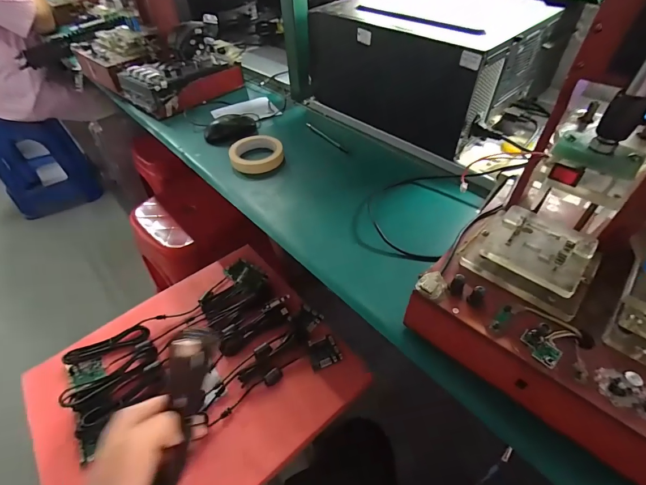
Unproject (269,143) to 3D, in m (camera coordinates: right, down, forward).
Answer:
(-0.104, -0.193, 0.653)

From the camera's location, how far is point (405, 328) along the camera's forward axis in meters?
0.397

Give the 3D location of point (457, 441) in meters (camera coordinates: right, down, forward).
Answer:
(0.253, 0.375, 0.632)

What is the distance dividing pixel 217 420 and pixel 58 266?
1.282 metres

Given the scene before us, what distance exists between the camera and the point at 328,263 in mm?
482

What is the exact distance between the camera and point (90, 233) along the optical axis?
60.52 inches

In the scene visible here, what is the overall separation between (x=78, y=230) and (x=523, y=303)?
68.62 inches

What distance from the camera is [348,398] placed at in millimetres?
584

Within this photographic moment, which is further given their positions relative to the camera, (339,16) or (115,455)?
(339,16)

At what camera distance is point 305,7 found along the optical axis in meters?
0.666

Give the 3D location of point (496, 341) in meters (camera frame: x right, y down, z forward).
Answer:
(0.160, 0.091, 0.310)

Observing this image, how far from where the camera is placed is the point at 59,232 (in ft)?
4.724

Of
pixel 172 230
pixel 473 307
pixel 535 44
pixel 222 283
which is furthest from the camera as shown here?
pixel 172 230

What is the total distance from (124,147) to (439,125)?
120.7 centimetres

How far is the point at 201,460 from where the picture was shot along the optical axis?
0.510 meters

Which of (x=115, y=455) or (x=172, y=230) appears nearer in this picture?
(x=115, y=455)

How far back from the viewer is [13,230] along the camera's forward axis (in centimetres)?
131.5

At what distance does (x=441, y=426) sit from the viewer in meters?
0.651

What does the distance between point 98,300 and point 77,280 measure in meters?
0.122

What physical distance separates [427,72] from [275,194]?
1.160 feet

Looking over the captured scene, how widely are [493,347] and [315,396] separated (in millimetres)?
361

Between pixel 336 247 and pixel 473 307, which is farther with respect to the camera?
pixel 336 247

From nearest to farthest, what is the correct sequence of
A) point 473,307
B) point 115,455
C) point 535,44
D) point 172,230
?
point 115,455, point 473,307, point 535,44, point 172,230
